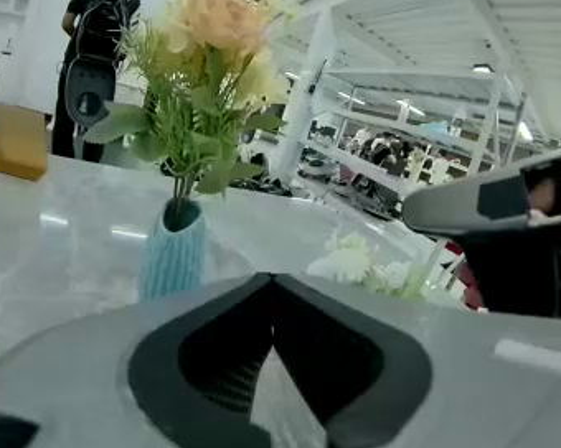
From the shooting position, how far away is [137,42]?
0.126m

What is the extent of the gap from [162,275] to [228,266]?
0.529 feet

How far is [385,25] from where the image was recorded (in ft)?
8.477

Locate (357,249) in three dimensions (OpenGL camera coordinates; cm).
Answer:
(8.4, -3.0, -27.7)

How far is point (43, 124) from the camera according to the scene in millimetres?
283

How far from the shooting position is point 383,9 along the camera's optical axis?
2.124 metres

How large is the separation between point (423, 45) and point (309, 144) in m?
2.455

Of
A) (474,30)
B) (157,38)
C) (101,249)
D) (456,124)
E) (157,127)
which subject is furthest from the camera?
(474,30)

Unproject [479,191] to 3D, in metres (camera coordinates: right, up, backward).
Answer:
(0.107, 0.011, -0.115)

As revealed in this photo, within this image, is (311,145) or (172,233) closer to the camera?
(172,233)

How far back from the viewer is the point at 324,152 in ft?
8.105

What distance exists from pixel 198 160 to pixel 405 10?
3.365 metres

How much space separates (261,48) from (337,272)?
0.214m

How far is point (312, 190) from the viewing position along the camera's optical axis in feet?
8.474

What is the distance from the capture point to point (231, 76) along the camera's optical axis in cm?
15.8

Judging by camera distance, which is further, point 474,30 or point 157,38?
point 474,30

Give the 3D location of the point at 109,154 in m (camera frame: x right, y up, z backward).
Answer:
(-1.813, 0.651, -2.247)

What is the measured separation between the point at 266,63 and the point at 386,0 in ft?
8.892

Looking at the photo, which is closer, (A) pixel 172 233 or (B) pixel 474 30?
(A) pixel 172 233

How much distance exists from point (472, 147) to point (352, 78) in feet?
5.468

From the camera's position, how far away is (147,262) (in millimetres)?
192

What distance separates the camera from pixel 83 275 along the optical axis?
0.766ft

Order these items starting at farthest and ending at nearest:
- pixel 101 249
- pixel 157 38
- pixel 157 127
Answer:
pixel 101 249 → pixel 157 127 → pixel 157 38
